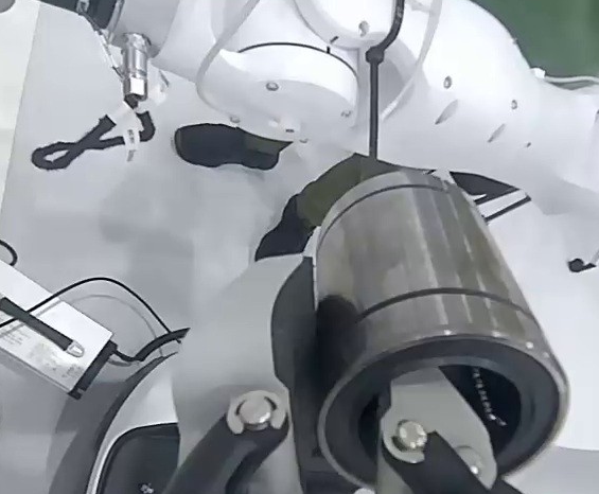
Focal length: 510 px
(1) Nearer to camera: the spot at (124,260), or the spot at (405,343)? Answer in a sentence.
Solution: The nearer to the camera, of the spot at (124,260) and the spot at (405,343), is the spot at (405,343).
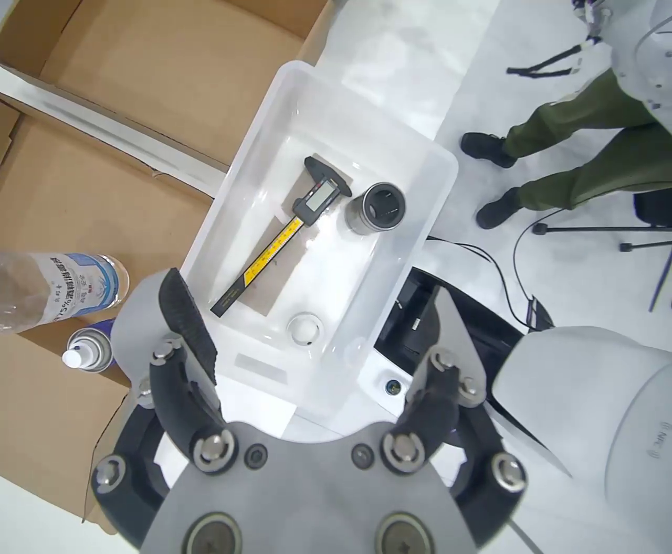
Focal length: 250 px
(2) Nearer to camera: the spot at (453,317), or the spot at (66,240)? Answer in a sentence.
Solution: The nearer to the camera, of the spot at (453,317) and the spot at (66,240), is the spot at (453,317).
